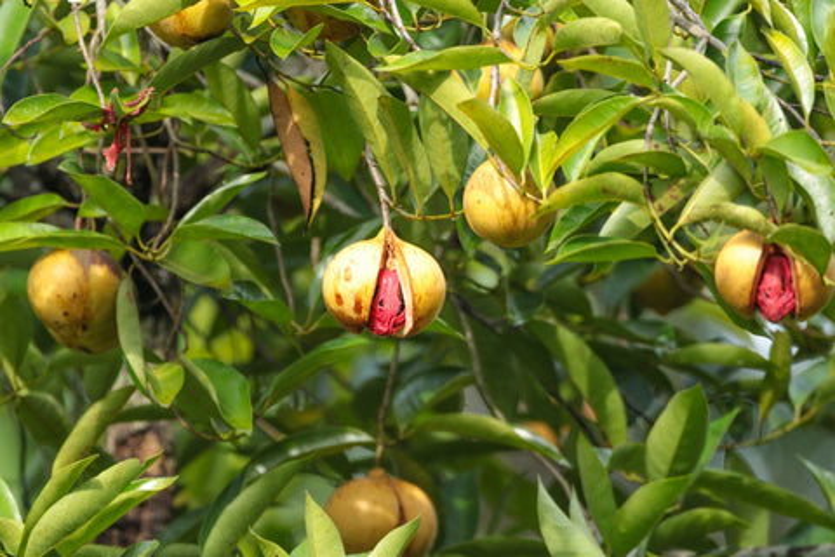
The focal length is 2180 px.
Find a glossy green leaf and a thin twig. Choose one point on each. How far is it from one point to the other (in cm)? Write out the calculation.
Glossy green leaf: pixel (489, 432), depth ≈ 136.5 cm
Thin twig: pixel (387, 404), depth ≈ 137.0 cm
Gap in the image plane ≈ 6.7 cm
Depth gap = 137.0 − 136.5 = 0.5 cm
Total distance = √(gap in the image plane² + depth gap²) = √(6.7² + 0.5²) = 6.7 cm
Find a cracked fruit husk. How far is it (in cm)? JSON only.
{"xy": [383, 286], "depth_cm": 111.2}
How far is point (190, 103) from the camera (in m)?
1.279
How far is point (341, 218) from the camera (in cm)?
157.8
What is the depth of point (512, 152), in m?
1.085
